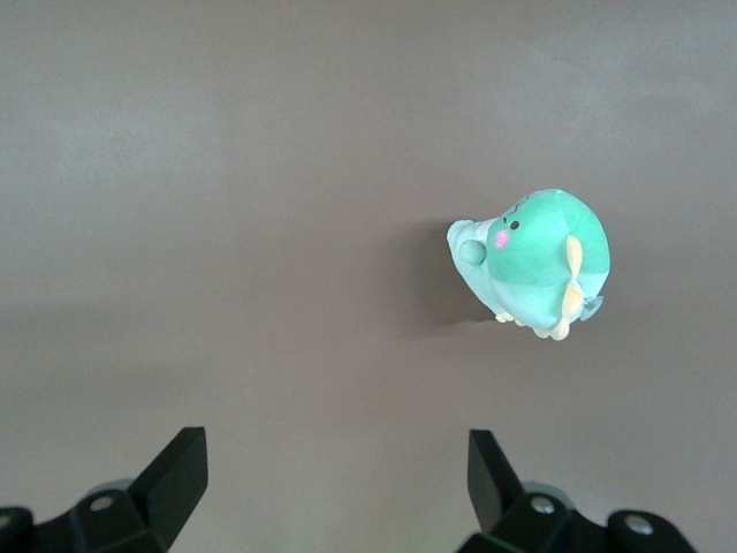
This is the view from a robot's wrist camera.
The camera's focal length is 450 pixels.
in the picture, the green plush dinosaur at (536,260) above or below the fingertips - Above.
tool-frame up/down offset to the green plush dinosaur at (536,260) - 2in up.
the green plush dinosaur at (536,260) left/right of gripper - Right.
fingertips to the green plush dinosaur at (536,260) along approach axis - 8in.
